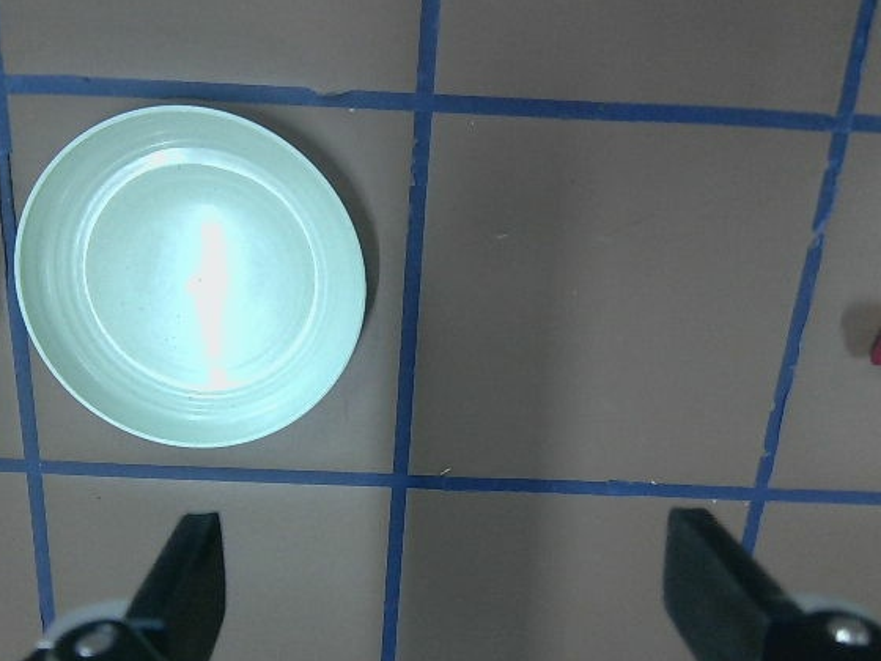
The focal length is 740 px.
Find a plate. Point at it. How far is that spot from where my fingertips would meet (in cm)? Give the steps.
Where the fingertips would meet: at (443, 526), depth ~ 15.9 cm
Plate: at (191, 263), depth ~ 43.6 cm
Ahead = object depth - fingertip depth = 43.6 - 15.9 = 27.7 cm
Right of the fingertips ~ -12.9 cm
Down from the fingertips ~ -8.8 cm
Distance = sqrt(ahead**2 + right**2 + down**2) = sqrt(27.7**2 + (-12.9)**2 + (-8.8)**2) = 31.8 cm
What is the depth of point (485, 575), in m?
0.508
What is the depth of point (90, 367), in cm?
44.4
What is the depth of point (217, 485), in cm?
48.5
